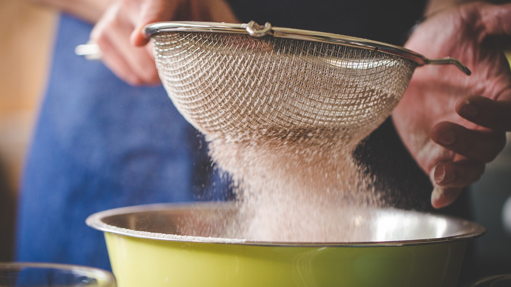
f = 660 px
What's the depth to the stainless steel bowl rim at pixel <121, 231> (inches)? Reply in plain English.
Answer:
Along the camera's viewing axis, the stainless steel bowl rim at pixel <121, 231> is 16.1 inches out.
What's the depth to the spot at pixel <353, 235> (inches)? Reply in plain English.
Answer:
Along the camera's viewing axis, the spot at pixel <353, 235> is 21.2 inches out.
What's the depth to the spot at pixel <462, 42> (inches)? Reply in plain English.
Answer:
Along the camera's viewing axis, the spot at pixel <462, 42> is 21.6 inches out.
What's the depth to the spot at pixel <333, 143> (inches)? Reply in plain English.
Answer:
Along the camera's viewing axis, the spot at pixel <333, 143> is 19.1 inches out.
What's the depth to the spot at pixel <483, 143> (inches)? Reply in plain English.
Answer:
Along the camera's viewing axis, the spot at pixel <483, 143> is 19.6 inches out.
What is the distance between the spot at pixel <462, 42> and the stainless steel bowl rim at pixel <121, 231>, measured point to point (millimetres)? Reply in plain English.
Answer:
distance from the spot at pixel <462, 42> to the stainless steel bowl rim at pixel <121, 231> is roughly 323 millimetres
